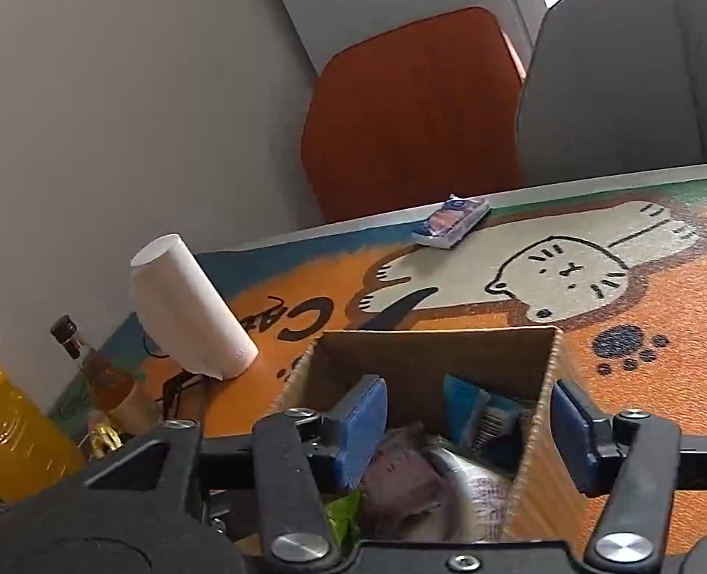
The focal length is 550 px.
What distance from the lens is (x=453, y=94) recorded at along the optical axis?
2.877ft

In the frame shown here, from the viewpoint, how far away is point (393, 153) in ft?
3.209

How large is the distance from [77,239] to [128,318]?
5.78 inches

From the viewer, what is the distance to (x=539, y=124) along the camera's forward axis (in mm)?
637

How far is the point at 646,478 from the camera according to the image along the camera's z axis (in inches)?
2.72

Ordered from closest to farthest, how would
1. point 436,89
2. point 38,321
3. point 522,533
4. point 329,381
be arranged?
point 522,533, point 329,381, point 38,321, point 436,89

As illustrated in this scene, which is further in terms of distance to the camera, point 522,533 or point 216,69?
point 216,69

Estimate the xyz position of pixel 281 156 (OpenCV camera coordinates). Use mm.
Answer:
(-152, -264, 1106)

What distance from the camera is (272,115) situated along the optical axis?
108.7cm

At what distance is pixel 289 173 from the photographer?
1.127 meters

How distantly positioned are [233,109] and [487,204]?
645 millimetres

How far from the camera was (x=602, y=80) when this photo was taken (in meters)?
0.609

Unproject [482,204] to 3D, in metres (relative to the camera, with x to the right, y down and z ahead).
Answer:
(0.131, -0.085, 0.550)

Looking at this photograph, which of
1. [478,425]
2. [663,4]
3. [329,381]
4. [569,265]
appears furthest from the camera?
[663,4]

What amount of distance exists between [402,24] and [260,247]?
1.724 feet

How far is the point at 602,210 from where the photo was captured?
18.54 inches

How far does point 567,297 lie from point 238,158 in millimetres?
779

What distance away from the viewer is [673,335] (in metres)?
0.321

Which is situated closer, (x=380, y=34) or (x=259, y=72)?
(x=380, y=34)

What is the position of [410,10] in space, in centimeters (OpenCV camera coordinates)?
(8.9, -51.3, 93.6)

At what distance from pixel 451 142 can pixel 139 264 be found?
2.010 feet

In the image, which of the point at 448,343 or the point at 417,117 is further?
the point at 417,117

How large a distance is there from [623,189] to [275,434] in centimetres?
48.7
